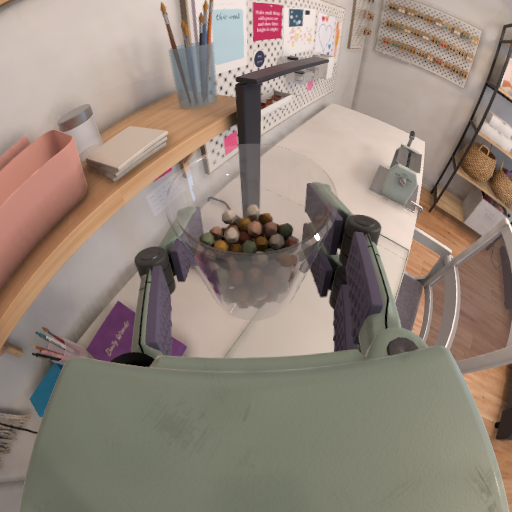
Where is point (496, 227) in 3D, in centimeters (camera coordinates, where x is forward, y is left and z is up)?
(47.2, -74.3, 8.8)

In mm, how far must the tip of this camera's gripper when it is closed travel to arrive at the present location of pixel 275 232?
12

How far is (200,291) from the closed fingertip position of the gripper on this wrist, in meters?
0.473

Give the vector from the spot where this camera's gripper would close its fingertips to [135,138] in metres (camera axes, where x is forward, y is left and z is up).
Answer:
(0.158, 0.172, 0.155)

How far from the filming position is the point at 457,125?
4.303 ft

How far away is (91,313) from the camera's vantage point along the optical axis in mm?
547

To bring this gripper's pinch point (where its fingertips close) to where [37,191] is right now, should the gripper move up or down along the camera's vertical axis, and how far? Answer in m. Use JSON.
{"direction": "up", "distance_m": 0.056}

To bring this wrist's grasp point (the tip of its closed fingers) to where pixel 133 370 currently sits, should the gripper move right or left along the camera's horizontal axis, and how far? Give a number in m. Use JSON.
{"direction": "left", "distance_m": 0.021}

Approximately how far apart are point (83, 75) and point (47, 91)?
2.82 inches

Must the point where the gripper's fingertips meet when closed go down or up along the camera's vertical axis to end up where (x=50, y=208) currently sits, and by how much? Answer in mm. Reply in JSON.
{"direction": "up", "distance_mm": 41}

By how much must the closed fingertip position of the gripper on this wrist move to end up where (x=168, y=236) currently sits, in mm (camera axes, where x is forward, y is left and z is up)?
(-21, 40, -4)

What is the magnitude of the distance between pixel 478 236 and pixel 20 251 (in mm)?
2844

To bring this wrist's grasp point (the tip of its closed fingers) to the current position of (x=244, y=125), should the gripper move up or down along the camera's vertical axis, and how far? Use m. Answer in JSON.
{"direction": "up", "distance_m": 0.197}

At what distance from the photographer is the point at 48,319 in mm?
415

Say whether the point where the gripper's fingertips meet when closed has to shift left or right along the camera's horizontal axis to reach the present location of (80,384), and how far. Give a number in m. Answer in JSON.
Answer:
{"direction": "left", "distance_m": 0.031}

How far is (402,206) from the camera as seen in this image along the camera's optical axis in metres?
0.738

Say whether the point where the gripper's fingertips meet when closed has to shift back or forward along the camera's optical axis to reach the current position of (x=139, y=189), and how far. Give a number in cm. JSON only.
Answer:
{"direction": "forward", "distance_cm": 15.1}

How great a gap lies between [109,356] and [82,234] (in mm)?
343

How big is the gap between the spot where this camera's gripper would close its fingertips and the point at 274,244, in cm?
1.4

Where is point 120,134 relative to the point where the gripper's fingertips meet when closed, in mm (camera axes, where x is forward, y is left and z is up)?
(171, 211, 176)
